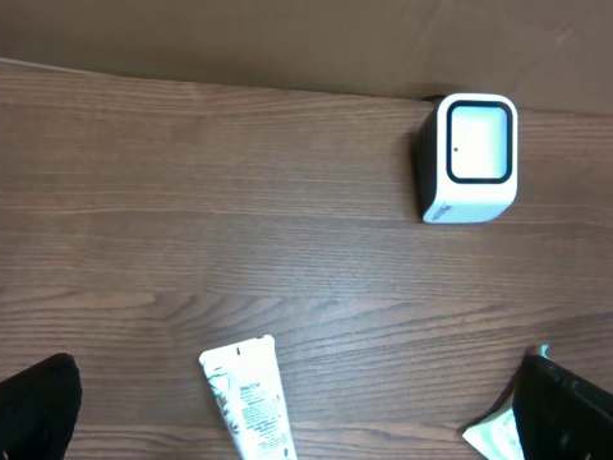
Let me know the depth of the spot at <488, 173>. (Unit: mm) Along the camera's viewing axis, the spot at <488, 173> is 434 millimetres out.
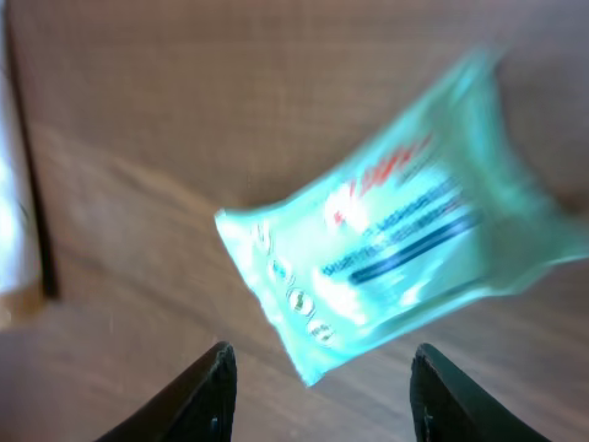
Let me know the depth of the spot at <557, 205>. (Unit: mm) Along the camera's viewing axis, the spot at <557, 205> is 131 millimetres out.
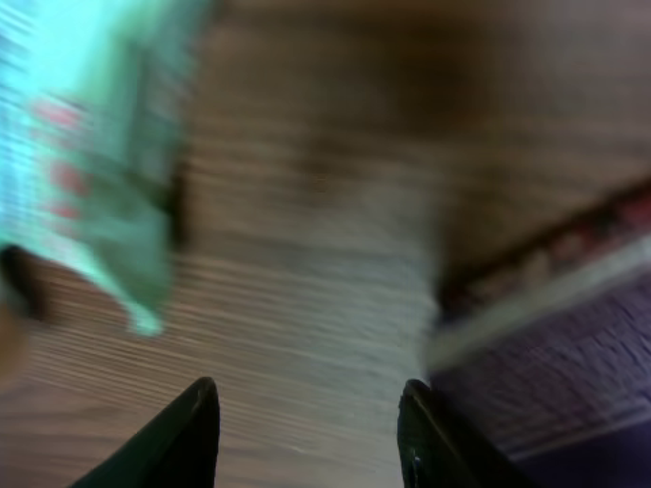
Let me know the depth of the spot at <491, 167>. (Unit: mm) Along the camera's viewing axis, the spot at <491, 167> is 110 millimetres out.
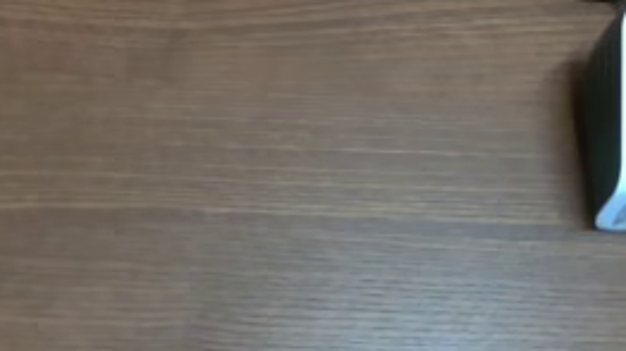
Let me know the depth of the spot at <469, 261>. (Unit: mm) Along the camera's viewing axis, the spot at <469, 261> is 453 millimetres out.
